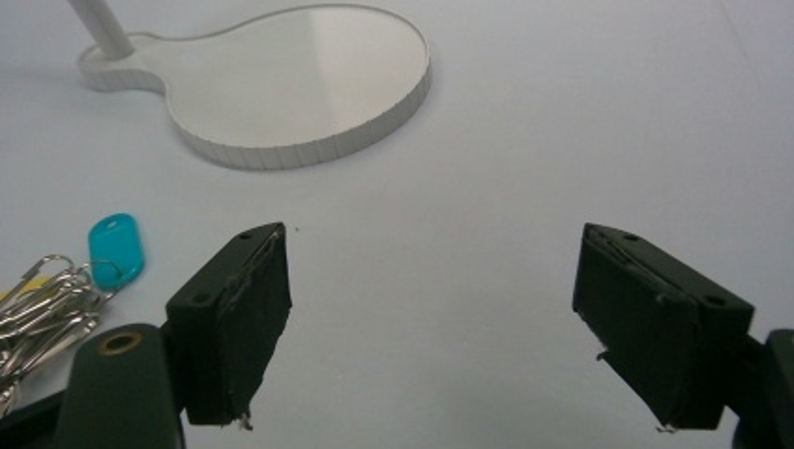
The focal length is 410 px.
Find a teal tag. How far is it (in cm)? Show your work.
Location: (117, 249)
Opposite edges: (91, 256), (142, 248)
Apparent span = √((142 - 91)² + (256 - 248)²) = 52 px
Actual span ≈ 2.4 cm
Distance = focal length × actual span / apparent span = 410 × 2.4 / 52 = 18.9 cm
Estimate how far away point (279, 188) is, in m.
0.213
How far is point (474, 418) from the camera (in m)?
0.138
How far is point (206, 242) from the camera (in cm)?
19.5
